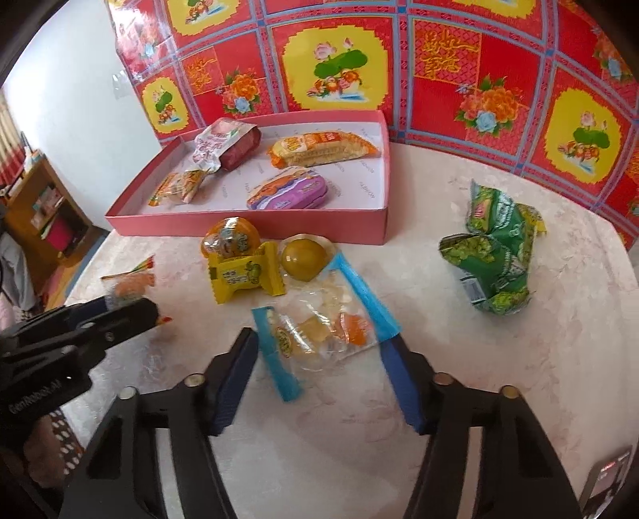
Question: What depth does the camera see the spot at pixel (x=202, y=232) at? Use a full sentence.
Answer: The camera sees the spot at pixel (x=202, y=232) at a depth of 163 millimeters.

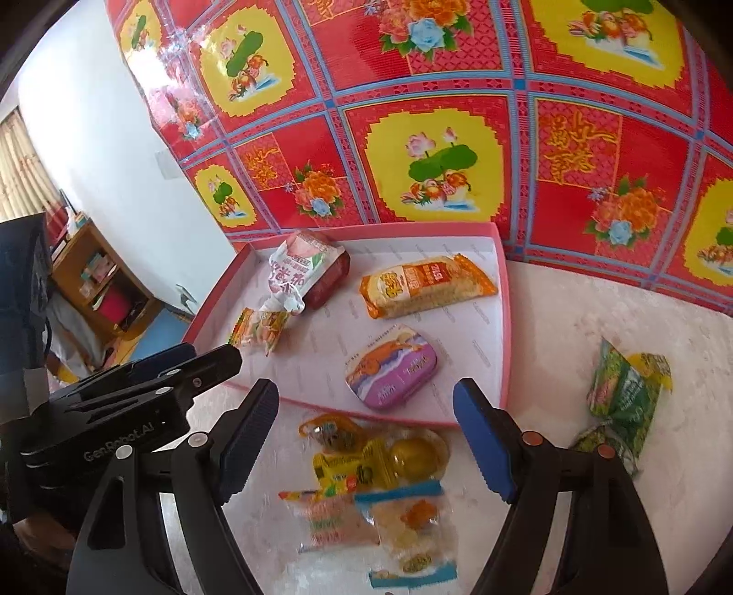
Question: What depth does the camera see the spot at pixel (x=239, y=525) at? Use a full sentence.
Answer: The camera sees the spot at pixel (x=239, y=525) at a depth of 128 millimeters.

